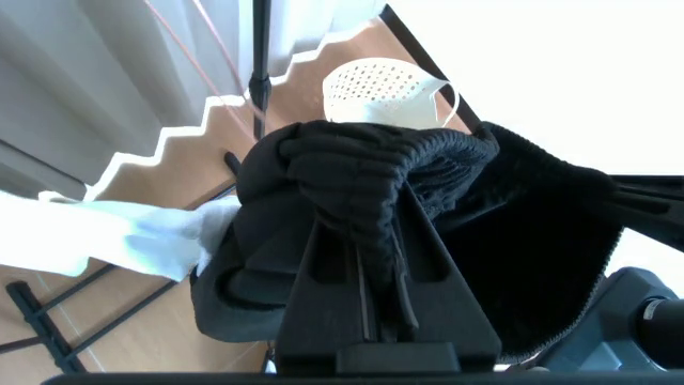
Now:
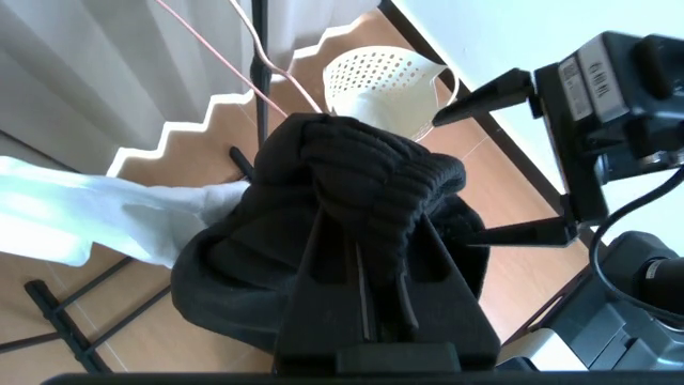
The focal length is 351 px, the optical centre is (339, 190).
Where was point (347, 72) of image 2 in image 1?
[347, 82]
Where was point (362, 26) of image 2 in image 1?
[363, 33]
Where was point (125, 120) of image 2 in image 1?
[119, 122]
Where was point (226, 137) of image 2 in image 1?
[221, 142]
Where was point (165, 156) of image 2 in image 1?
[162, 163]
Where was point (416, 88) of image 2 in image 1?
[415, 101]
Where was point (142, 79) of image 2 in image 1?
[138, 82]
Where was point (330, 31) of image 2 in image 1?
[330, 37]
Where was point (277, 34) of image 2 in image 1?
[276, 39]
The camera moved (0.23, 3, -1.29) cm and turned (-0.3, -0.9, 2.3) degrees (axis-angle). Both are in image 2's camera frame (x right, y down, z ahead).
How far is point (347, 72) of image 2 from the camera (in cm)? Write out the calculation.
Match in image 1: (347, 82)
Lens distortion: small
With the camera's turn undone = (347, 82) rotated by (0.3, 0.9, -2.3) degrees = (348, 80)
Parallax in y = 80 - 72 = 8 px, too small to triangulate
Depth ≈ 127.9 cm
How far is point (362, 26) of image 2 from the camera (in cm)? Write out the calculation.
Match in image 1: (363, 33)
Lens distortion: small
With the camera's turn undone = (363, 33) rotated by (0.3, 0.9, -2.3) degrees = (362, 30)
Parallax in y = 30 - 26 = 4 px, too small to triangulate
Depth ≈ 160.3 cm
